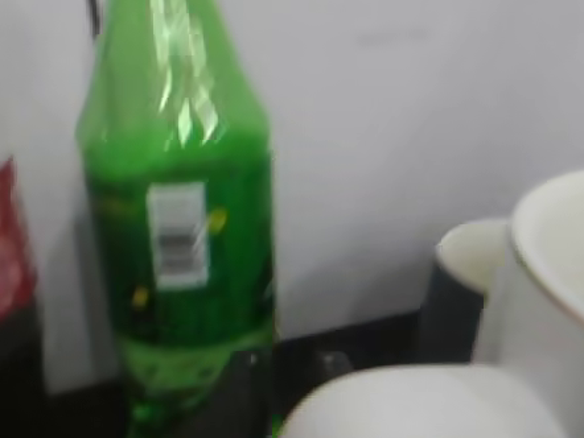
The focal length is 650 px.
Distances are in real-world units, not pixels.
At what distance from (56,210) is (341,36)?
0.155 metres

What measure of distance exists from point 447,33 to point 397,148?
6.3 centimetres

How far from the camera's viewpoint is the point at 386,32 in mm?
320

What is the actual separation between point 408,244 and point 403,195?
0.110 feet

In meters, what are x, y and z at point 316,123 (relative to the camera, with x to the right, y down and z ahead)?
(0.012, -0.048, 0.328)

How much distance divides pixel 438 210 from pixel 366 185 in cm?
5.4

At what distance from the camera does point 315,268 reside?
14.53 inches

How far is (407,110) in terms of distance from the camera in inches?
13.60

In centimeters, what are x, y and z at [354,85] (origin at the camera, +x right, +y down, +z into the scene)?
(3.1, -6.7, 32.7)

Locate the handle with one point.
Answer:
(418,436)

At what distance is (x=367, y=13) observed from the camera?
311 millimetres

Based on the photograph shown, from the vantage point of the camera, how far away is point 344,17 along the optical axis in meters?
0.308

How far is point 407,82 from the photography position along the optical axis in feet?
1.109

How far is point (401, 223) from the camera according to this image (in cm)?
37.9

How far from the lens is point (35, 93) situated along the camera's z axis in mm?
260
